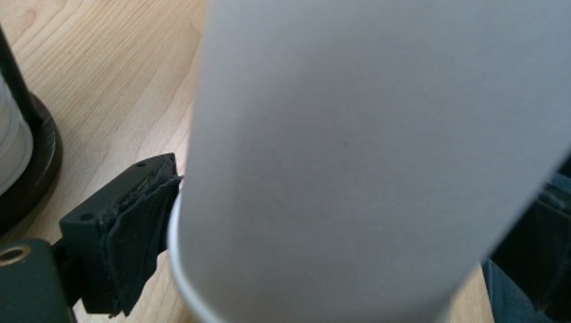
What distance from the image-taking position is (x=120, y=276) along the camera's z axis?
2.62 inches

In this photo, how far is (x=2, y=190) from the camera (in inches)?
5.07

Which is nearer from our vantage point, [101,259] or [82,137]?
[101,259]

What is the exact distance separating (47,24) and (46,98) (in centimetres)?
6.9

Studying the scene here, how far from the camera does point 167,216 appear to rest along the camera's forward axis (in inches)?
3.19

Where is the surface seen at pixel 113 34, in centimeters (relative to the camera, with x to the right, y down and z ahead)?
(-12.8, -9.5, 21.6)

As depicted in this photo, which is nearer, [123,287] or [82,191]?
[123,287]

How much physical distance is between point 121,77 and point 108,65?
0.046ft

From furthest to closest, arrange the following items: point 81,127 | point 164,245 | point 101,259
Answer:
point 81,127 → point 164,245 → point 101,259

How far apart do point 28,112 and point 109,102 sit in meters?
0.046

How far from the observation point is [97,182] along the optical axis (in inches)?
6.17

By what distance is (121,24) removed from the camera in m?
0.224

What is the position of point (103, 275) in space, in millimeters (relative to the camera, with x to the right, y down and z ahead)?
(-40, 25, 63)

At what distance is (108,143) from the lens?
170mm

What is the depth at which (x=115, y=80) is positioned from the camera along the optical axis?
19.5cm

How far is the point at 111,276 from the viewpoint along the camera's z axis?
0.209ft

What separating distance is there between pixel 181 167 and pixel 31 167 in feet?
0.229
